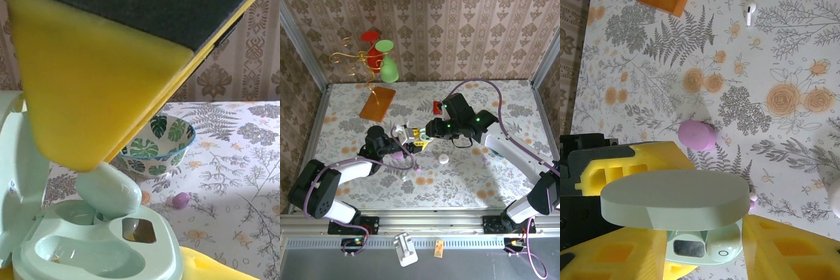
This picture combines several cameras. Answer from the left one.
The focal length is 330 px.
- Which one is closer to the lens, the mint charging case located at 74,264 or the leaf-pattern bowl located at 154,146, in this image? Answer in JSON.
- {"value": "mint charging case"}
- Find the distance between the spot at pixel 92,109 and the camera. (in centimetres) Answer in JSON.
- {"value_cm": 6.5}
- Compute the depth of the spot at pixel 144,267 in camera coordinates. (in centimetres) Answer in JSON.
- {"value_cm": 6.7}
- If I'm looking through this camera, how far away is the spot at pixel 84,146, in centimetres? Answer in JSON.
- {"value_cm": 7.2}
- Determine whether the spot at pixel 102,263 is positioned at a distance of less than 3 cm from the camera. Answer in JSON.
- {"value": false}
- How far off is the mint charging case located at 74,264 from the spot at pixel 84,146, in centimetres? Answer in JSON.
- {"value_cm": 2.6}
